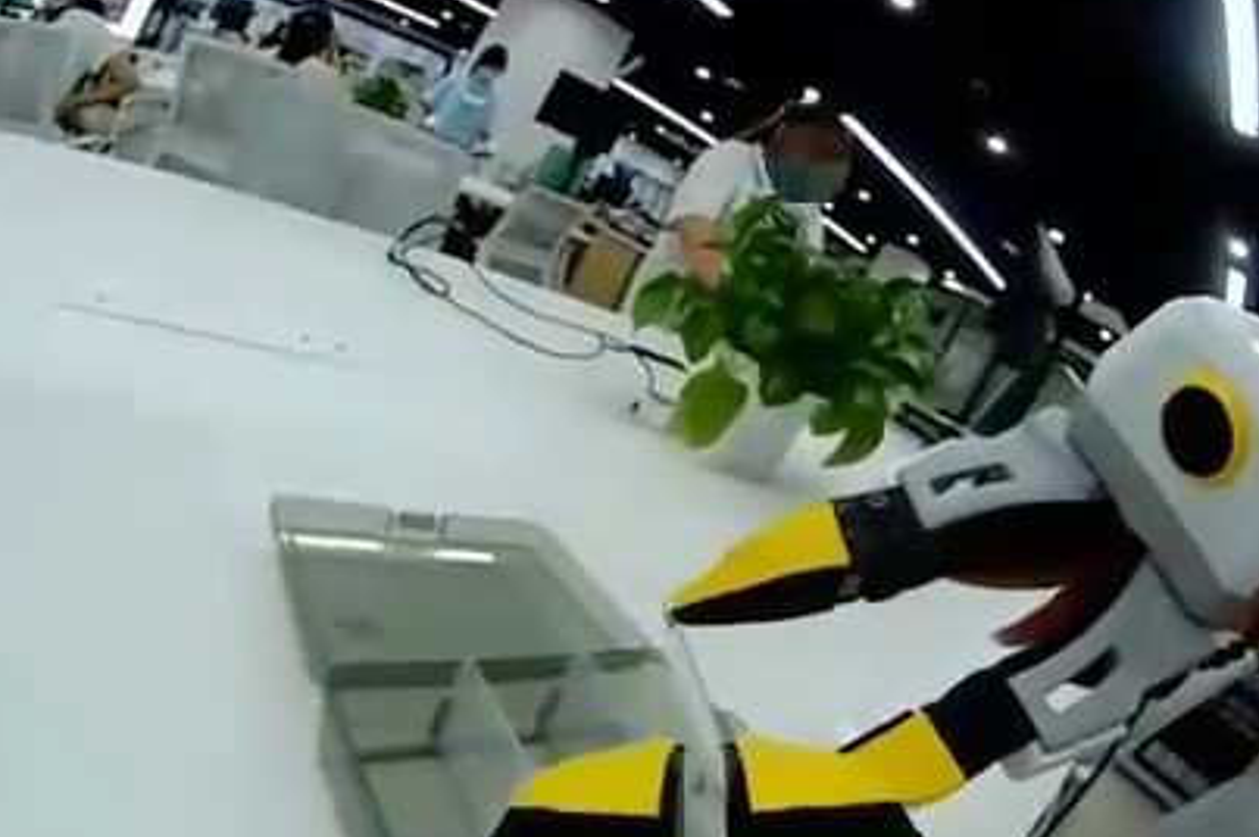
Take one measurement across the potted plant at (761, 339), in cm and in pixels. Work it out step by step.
True size: about 30.1 cm
Edges: (659, 278), (889, 416)
Apparent size = sqrt((889 - 659)^2 + (416 - 278)^2) = 268 px
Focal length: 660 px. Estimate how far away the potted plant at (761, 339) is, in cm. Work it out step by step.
Depth = focal length * true size / apparent size = 660 * 30.1 / 268 = 74.1 cm
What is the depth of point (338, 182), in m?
0.94
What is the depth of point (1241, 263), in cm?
332.2
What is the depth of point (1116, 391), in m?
0.15
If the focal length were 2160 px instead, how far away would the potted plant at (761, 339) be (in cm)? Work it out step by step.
Depth = focal length * true size / apparent size = 2160 * 30.1 / 268 = 242.6 cm
